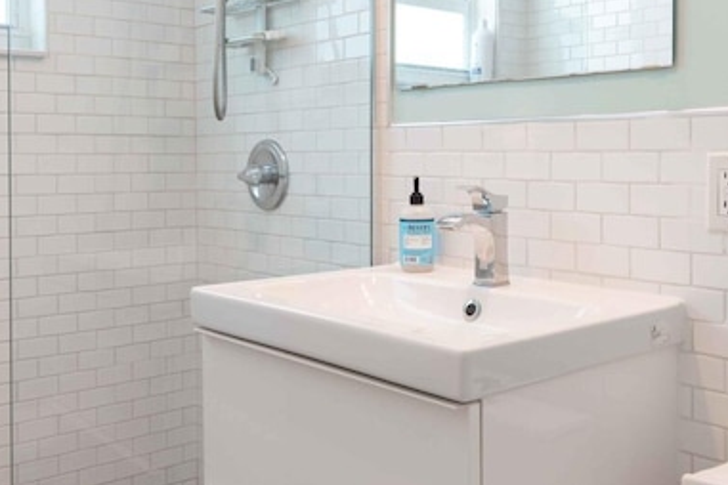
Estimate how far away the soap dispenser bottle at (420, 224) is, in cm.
190.7
